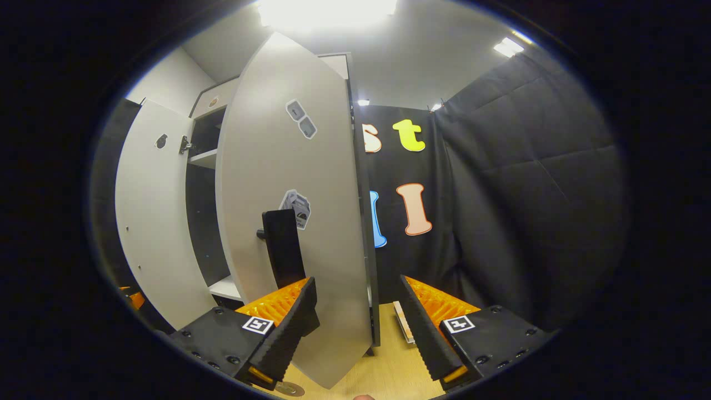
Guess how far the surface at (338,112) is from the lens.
About 30 centimeters.
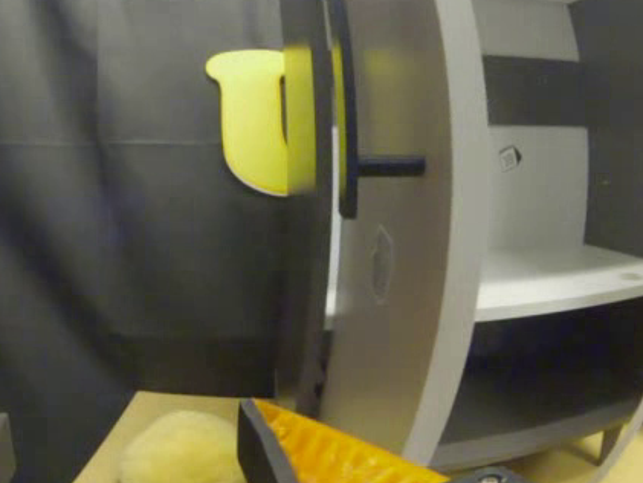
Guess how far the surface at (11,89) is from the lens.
About 72 centimeters.
